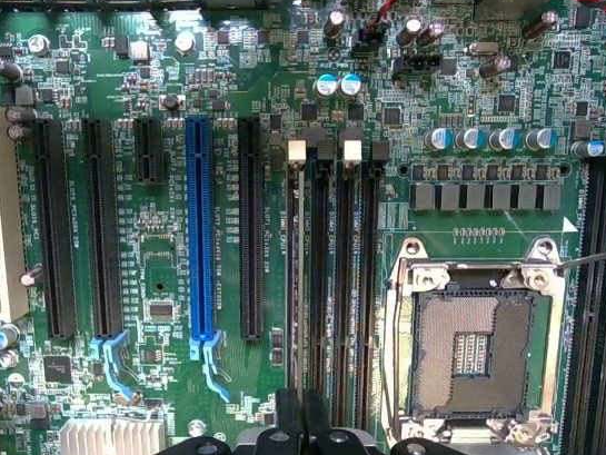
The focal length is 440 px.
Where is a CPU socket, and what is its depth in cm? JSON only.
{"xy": [472, 350], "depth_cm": 19.1}
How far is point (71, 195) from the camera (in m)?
0.183
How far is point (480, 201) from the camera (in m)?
0.176
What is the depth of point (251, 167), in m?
0.174
